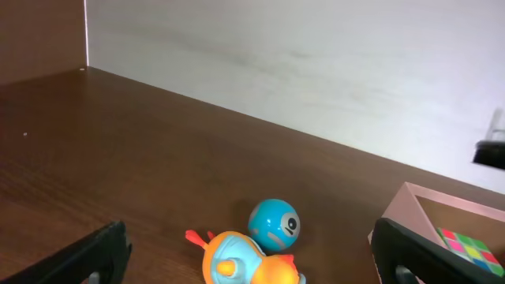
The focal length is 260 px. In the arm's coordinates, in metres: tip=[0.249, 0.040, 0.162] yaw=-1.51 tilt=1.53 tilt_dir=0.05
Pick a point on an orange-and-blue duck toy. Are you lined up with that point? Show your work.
Orange-and-blue duck toy: at (245, 264)
Spot straight below the gripper: below the picture
Gap right in the picture ≈ 0.025 m
Gap up in the picture ≈ 0.077 m
Picture right, in the arm's axes = (cos(yaw), sin(yaw)) = (cos(-1.51), sin(-1.51)) = (0.061, -0.998)
Picture up, in the arm's axes = (-sin(yaw), cos(yaw)) = (0.998, 0.061)
Move = gap right · picture right + gap up · picture up = 0.025 · (0.061, -0.998) + 0.077 · (0.998, 0.061) = (0.078, -0.020) m
New position = tip + move = (0.249, 0.040) + (0.078, -0.020) = (0.327, 0.020) m
Distance to move = √(0.078² + (-0.020)²) = 0.081 m
Lined up (within 0.02 m)? 0.081 ≥ 0.02, so no
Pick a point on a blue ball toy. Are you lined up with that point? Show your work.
Blue ball toy: at (274, 225)
Spot straight below the gripper: below the picture
Gap right in the picture ≈ 0.054 m
Gap up in the picture ≈ 0.127 m
Picture right, in the arm's axes = (cos(yaw), sin(yaw)) = (cos(-1.51), sin(-1.51)) = (0.061, -0.998)
Picture up, in the arm's axes = (-sin(yaw), cos(yaw)) = (0.998, 0.061)
Move = gap right · picture right + gap up · picture up = 0.054 · (0.061, -0.998) + 0.127 · (0.998, 0.061) = (0.130, -0.046) m
New position = tip + move = (0.249, 0.040) + (0.130, -0.046) = (0.379, -0.006) m
Distance to move = √(0.130² + (-0.046)²) = 0.138 m
Lined up (within 0.02 m)? 0.138 ≥ 0.02, so no
